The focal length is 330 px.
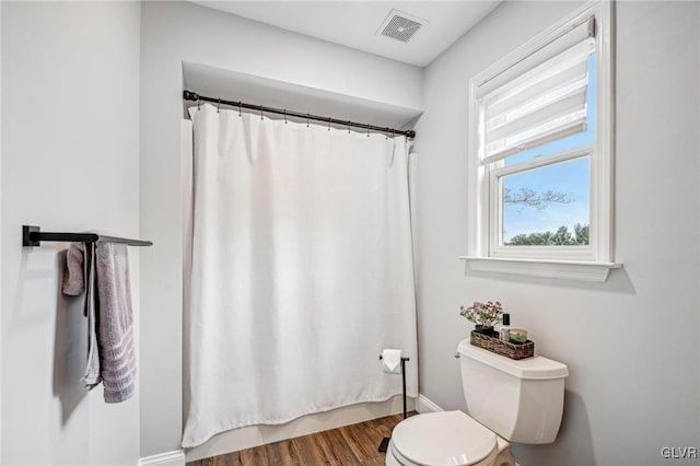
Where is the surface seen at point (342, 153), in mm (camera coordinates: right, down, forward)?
(-48, -535, 2209)

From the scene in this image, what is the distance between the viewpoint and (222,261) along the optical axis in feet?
6.18

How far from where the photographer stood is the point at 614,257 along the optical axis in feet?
4.07

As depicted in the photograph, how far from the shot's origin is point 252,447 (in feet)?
6.41

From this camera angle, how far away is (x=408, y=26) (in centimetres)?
192

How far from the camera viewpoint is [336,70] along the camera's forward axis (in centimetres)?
207

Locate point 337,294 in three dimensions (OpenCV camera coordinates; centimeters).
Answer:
(-8, 41, 216)

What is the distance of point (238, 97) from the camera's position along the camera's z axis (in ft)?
6.89

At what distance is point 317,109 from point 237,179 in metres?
0.77

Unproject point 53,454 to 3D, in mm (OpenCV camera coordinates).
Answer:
(-746, 557, 822)

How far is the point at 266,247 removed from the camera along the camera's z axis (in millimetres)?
1992

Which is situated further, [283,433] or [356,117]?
[356,117]

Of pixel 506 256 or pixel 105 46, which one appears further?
pixel 506 256

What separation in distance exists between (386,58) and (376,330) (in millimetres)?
1867

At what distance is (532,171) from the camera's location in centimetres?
166

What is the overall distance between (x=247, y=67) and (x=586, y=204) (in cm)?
184

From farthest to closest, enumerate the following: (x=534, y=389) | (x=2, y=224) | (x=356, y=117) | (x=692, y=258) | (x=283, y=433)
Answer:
(x=356, y=117) > (x=283, y=433) > (x=534, y=389) > (x=692, y=258) > (x=2, y=224)

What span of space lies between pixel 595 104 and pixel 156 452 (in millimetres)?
2606

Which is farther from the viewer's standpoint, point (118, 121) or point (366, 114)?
point (366, 114)

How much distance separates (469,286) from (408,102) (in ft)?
4.33

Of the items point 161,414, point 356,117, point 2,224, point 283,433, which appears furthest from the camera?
point 356,117

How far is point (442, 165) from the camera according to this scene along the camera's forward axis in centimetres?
216

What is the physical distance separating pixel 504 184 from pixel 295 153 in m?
1.25
